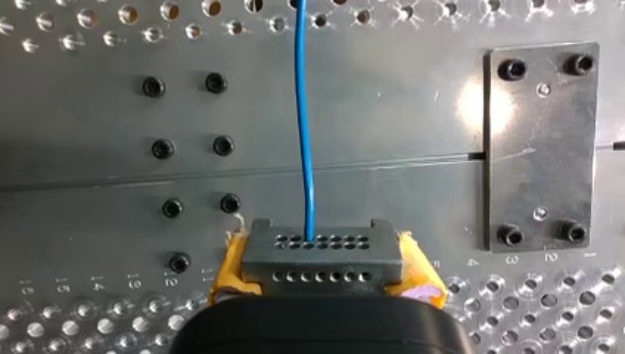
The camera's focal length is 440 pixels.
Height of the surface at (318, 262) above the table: 11.8 cm.
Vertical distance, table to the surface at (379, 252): 11.3 cm.
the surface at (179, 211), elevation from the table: 0.0 cm.
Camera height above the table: 22.2 cm.
